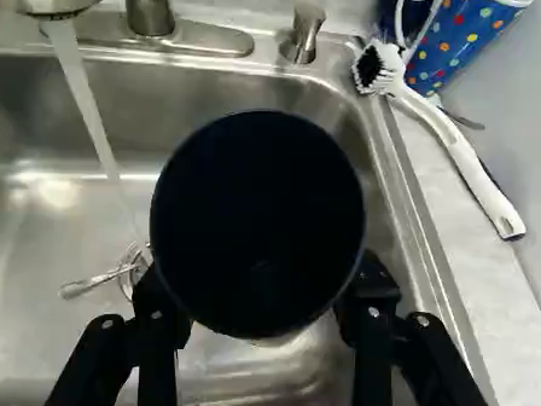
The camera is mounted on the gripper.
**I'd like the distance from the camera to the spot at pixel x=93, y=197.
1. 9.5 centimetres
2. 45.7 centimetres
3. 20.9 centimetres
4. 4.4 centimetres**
2

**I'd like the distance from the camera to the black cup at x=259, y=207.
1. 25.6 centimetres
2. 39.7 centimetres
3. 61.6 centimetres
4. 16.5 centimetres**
4

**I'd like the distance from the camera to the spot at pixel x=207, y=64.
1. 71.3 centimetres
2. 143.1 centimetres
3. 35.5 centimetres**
3

